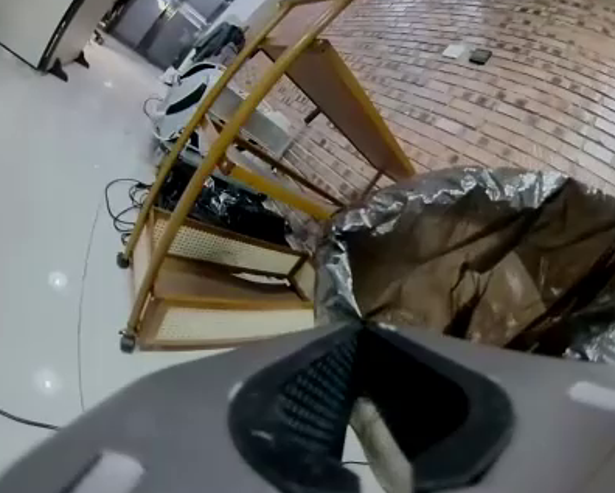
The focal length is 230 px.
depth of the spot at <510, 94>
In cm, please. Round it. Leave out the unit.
58

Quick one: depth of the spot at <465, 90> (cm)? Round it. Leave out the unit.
71

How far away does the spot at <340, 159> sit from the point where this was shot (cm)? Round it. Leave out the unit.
110

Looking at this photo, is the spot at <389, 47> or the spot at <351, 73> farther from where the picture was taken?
spot at <389, 47>

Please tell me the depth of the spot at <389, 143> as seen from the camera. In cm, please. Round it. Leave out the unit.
44

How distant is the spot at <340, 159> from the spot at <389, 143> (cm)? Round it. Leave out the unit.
70

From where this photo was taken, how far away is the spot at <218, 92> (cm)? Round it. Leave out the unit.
44

